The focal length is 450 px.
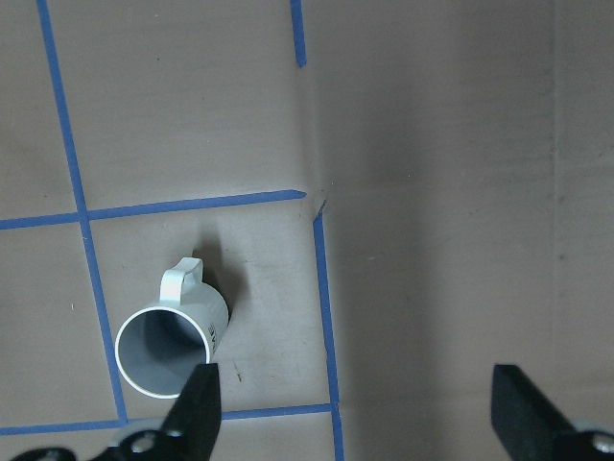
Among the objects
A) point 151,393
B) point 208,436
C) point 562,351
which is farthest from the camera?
point 562,351

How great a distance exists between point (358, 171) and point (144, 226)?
0.22m

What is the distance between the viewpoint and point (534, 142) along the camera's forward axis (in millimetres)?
436

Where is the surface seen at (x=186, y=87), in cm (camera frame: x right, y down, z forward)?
(-12.3, -13.6, 42.9)

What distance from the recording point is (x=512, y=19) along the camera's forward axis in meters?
0.41

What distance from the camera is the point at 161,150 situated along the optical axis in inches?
17.39

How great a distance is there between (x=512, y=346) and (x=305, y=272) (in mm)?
235

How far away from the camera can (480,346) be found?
0.48m

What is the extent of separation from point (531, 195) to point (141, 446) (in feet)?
1.44

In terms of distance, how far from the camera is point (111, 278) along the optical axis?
470 mm

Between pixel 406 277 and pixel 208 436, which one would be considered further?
pixel 406 277

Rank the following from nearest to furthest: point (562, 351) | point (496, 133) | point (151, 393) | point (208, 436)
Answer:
point (208, 436) → point (151, 393) → point (496, 133) → point (562, 351)

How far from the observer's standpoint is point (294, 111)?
1.420 ft

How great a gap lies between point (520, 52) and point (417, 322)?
282 mm

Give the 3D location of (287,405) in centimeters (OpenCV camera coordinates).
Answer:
(-3.1, 19.5, 49.6)

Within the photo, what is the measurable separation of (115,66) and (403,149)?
28.7cm

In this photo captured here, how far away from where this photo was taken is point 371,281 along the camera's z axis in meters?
0.47

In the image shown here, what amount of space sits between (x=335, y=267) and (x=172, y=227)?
0.17 m

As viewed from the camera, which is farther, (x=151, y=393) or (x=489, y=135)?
(x=489, y=135)

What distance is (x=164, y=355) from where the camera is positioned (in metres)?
0.45

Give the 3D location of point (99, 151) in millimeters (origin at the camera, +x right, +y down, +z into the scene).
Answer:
(-213, -77, 443)

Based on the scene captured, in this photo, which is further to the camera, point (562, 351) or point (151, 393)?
point (562, 351)

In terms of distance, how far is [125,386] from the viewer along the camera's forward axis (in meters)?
0.50
